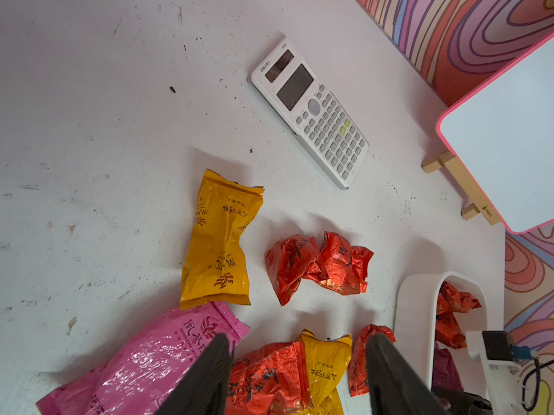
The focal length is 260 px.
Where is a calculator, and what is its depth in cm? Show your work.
Location: (285, 79)
Endpoints: (267, 57), (358, 167)
Span in the image = sqrt((358 - 267)^2 + (167 - 57)^2) = 143 px
Real span ≈ 16.6 cm
Depth = focal length * real span / span in the image = 260 * 16.6 / 143 = 30.2 cm
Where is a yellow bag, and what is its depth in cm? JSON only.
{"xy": [228, 203], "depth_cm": 20.9}
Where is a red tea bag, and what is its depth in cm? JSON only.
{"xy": [293, 252], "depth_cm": 25.7}
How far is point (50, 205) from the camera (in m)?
0.182
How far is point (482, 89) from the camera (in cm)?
35.9
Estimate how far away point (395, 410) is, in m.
0.069
